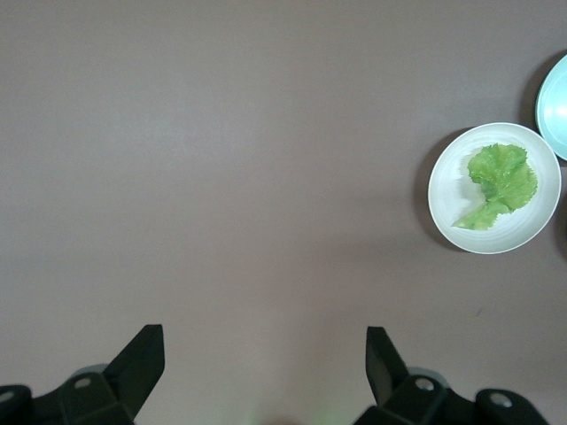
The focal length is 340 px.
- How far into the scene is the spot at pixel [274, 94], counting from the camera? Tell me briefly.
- The spot at pixel [274, 94] is at a depth of 59.0 centimeters.
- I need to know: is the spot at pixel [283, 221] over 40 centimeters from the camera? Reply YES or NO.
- YES
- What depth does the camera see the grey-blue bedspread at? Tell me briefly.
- I can't find the grey-blue bedspread in this picture.
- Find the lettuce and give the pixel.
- [500, 181]
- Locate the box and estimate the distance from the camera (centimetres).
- I can't tell, because I don't see any box.
